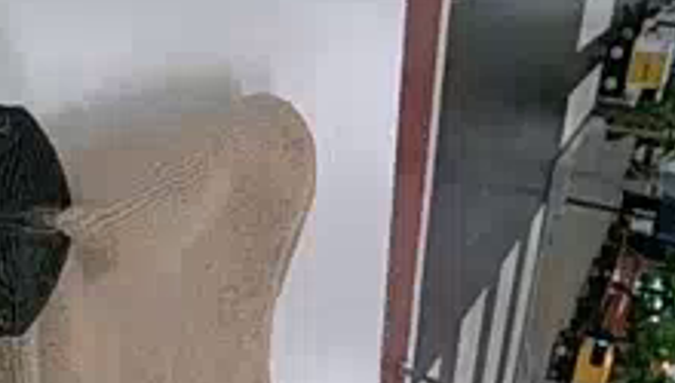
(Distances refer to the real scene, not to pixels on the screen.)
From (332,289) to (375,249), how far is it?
6.6cm

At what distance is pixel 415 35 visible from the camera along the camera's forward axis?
278.3 cm

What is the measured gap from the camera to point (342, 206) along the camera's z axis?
46.0 cm

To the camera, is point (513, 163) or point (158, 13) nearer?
point (158, 13)

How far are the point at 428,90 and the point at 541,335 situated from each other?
5.654 m

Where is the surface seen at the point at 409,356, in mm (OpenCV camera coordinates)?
(382, 894, 3582)

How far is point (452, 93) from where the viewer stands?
3345mm

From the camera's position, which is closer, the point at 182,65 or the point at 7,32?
the point at 7,32

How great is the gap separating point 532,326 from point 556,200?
145.9 centimetres

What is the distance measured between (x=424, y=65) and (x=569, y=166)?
4.173 meters

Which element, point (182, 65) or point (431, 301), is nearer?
point (182, 65)

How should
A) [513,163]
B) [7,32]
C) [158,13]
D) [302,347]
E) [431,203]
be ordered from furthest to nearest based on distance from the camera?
[513,163]
[431,203]
[302,347]
[158,13]
[7,32]

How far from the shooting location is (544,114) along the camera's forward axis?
18.191ft

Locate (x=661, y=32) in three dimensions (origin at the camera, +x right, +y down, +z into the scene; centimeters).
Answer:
(384.5, -190.0, 826.7)

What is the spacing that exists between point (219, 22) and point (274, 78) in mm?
52

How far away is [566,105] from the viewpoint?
6.330 m

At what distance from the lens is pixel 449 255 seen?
3.903 m

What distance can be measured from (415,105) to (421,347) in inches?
59.67

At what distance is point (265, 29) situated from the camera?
34.9 centimetres

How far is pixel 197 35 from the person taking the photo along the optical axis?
312mm

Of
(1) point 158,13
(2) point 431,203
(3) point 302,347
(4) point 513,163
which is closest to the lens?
(1) point 158,13

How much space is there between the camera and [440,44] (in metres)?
3.048

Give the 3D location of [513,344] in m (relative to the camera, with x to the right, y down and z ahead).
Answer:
(1.696, 1.491, 6.503)
